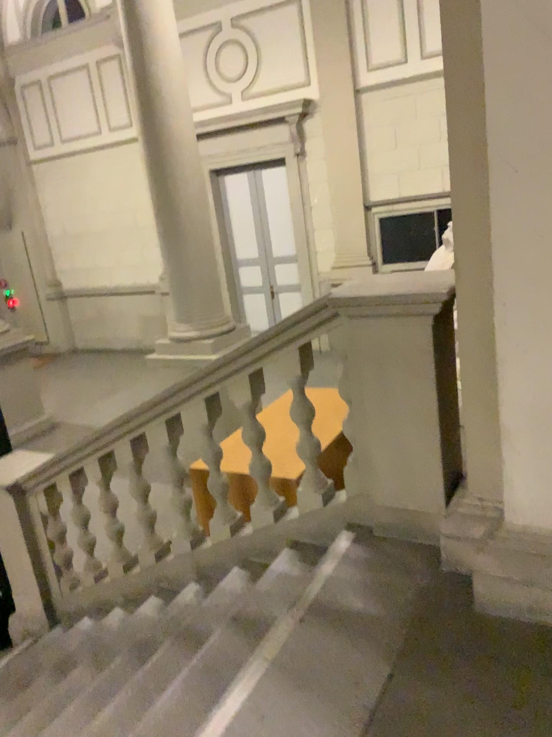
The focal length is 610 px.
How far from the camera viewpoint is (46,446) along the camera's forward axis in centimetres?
430

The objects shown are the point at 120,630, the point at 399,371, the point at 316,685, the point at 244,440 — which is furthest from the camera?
the point at 120,630

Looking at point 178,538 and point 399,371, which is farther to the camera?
point 178,538

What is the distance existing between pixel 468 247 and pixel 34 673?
9.77 ft

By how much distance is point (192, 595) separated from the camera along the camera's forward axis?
3.07 metres

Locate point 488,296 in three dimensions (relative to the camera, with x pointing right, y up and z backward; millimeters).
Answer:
(648, 193, -1858)

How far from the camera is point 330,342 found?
2.43m

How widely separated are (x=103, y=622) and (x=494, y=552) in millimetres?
2281

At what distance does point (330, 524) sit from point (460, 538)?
676 mm

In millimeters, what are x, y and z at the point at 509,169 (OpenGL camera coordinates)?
(639, 519, -1675)

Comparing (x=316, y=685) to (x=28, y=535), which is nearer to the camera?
(x=316, y=685)

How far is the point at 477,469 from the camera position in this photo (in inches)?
82.0

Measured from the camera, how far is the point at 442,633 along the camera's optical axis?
77.5 inches

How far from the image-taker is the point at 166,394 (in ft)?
9.82

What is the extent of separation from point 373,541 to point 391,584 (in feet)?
1.00

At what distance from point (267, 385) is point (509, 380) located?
44.9 inches

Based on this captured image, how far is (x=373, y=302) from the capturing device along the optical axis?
224 cm

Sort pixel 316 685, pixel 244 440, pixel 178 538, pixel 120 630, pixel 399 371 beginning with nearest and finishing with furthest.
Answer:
pixel 316 685, pixel 399 371, pixel 244 440, pixel 120 630, pixel 178 538

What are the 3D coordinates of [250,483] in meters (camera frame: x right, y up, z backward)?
(-0.15, -0.75, -3.73)

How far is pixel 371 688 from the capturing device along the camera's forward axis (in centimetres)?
179

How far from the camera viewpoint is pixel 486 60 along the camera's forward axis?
1.64m

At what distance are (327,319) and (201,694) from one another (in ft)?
4.59
